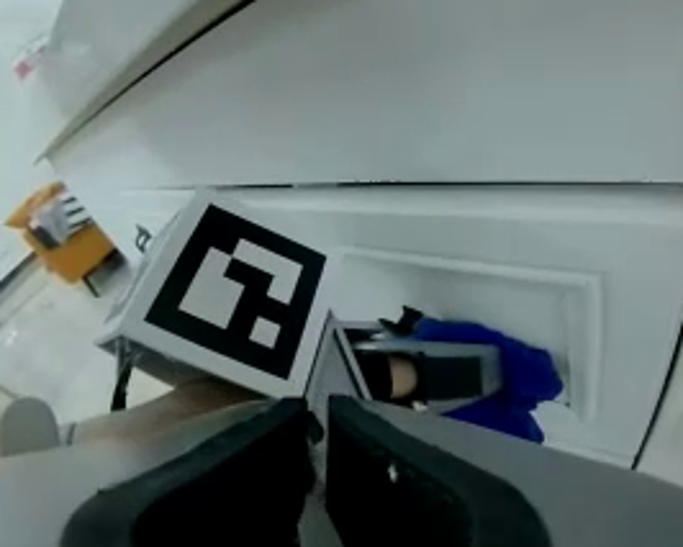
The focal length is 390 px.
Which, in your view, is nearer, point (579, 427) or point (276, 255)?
point (276, 255)

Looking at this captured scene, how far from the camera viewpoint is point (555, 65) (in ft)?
0.29

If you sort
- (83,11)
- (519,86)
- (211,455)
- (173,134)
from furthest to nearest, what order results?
(173,134) → (83,11) → (519,86) → (211,455)

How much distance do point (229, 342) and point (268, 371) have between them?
15 millimetres

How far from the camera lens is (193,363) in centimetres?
11.5

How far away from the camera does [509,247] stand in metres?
0.15

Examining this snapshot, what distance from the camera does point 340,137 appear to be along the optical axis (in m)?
0.16

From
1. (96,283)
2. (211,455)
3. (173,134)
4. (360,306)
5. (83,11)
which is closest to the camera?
(211,455)

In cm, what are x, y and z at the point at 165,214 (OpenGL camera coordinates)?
(-18.8, 6.0, -38.9)

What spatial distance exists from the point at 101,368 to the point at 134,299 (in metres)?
1.75

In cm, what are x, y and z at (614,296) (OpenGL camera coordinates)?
(10.5, -1.2, -13.7)

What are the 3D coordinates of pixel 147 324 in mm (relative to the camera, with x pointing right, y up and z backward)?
(-59, -17, -113)

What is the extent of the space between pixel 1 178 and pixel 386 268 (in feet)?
14.45

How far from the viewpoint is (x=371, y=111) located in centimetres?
13.8

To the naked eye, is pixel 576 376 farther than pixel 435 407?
Yes

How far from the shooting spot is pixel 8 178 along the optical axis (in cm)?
297.4

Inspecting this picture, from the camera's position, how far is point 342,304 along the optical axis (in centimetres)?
30.3

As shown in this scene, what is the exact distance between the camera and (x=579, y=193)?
0.386 ft

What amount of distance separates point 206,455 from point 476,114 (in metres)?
0.12

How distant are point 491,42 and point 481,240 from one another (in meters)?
0.08

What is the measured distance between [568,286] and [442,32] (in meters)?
0.11

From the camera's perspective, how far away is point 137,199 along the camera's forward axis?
0.42m
